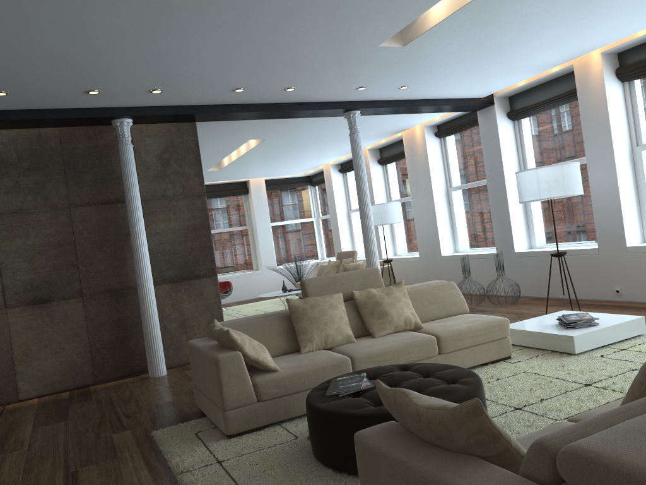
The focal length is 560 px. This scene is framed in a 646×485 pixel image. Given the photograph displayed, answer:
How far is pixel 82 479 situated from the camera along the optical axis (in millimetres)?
3482

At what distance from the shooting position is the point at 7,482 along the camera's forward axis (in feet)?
11.8

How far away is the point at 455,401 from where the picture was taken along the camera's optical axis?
2906mm

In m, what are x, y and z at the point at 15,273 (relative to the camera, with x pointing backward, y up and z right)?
(-5.97, -0.33, -3.28)

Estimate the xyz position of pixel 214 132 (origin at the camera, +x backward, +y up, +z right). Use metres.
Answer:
(-8.07, 1.58, -1.57)

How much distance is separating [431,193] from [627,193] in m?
3.71

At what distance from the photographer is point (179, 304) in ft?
21.9

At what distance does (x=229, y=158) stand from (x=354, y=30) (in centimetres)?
661

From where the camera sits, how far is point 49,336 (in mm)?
6076

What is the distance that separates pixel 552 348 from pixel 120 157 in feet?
16.0

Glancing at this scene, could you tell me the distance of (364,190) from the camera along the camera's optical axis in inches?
294

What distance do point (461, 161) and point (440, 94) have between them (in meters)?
2.31

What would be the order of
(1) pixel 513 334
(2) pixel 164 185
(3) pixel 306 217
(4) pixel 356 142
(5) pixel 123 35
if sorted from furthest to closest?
(3) pixel 306 217, (4) pixel 356 142, (2) pixel 164 185, (1) pixel 513 334, (5) pixel 123 35

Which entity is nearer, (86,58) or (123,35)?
(123,35)

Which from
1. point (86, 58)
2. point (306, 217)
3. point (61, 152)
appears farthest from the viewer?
point (306, 217)

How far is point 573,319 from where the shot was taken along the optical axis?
4.94 meters

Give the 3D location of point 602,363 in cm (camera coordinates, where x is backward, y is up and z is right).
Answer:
(-433, -93, 216)

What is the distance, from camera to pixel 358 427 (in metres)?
2.87

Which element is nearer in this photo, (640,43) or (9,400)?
(9,400)

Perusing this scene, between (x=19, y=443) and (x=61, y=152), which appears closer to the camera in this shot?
(x=19, y=443)

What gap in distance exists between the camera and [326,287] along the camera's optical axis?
193 inches

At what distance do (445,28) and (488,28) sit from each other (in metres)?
0.47

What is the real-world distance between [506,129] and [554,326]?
417 centimetres
